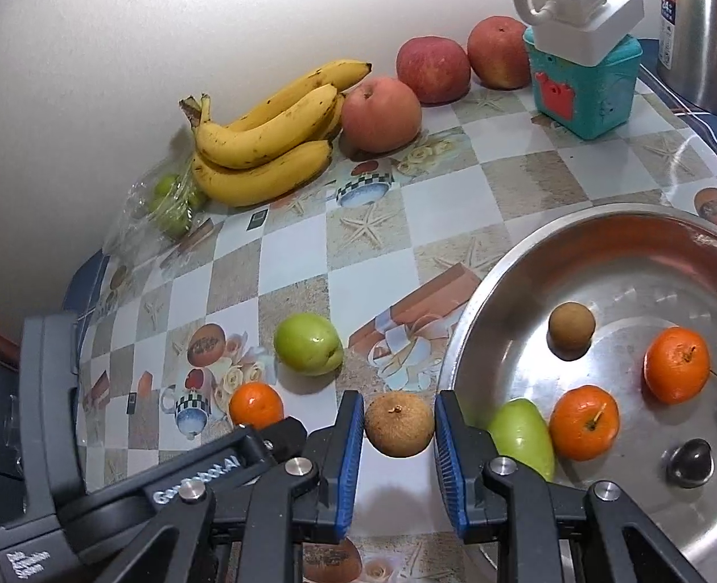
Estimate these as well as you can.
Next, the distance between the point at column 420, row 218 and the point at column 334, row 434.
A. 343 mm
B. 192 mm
B

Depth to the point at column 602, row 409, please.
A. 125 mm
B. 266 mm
A

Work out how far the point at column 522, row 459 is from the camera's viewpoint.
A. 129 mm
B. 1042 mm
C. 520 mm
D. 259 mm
A

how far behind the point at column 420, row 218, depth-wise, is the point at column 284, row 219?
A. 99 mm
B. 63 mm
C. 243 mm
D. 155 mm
B

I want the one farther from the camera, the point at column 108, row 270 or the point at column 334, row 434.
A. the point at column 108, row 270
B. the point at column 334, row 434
A

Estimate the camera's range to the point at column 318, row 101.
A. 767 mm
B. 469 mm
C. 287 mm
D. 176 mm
C

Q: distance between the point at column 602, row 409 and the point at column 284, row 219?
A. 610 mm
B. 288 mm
B

